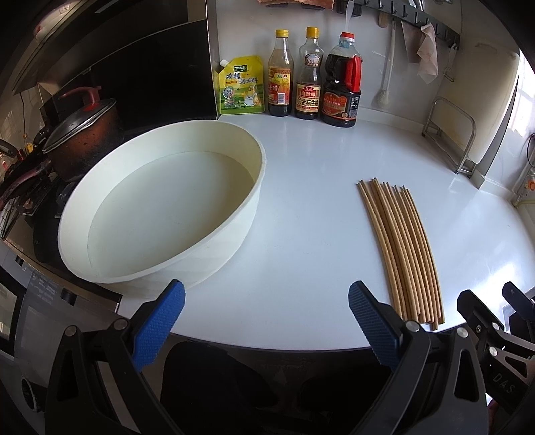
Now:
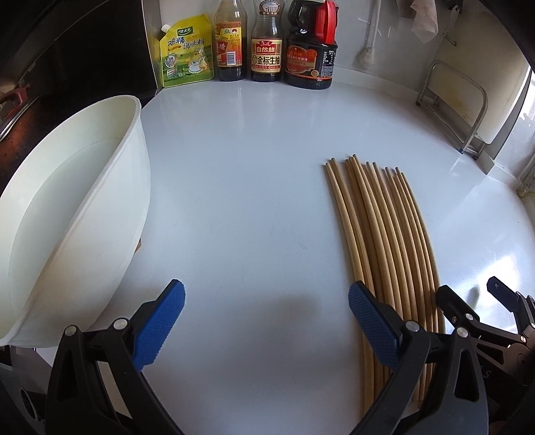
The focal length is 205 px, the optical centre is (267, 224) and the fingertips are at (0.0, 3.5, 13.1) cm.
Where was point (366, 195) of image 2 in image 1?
[386, 208]
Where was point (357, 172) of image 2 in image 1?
[378, 190]
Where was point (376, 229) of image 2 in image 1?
[396, 237]
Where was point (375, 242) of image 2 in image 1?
[396, 248]
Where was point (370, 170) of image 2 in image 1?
[385, 188]
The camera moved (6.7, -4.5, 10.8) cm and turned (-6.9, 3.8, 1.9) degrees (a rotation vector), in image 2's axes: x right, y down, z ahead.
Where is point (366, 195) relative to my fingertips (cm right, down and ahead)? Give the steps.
Match in image 1: (386, 208)
Lens distortion: too large to triangulate
Depth: about 17.1 cm
Right of the camera: about 9.1 cm
Down from the camera: about -2.6 cm
From the fingertips = (right, down, depth) - fingertips = (9.1, -2.6, 17.1) - (0.0, 3.5, 13.1) = (9.1, -6.1, 4.0) cm
If I closed now, would that point be between the fingertips? no
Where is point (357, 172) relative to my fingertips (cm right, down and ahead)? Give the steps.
Match in image 1: (378, 190)
Lens distortion: too large to triangulate
Depth: about 19.0 cm
Right of the camera: about 9.2 cm
Down from the camera: about -5.3 cm
From the fingertips = (right, down, depth) - fingertips = (9.2, -5.3, 19.0) - (0.0, 3.5, 13.1) = (9.2, -8.8, 5.9) cm
If I closed now, would that point be between the fingertips? no
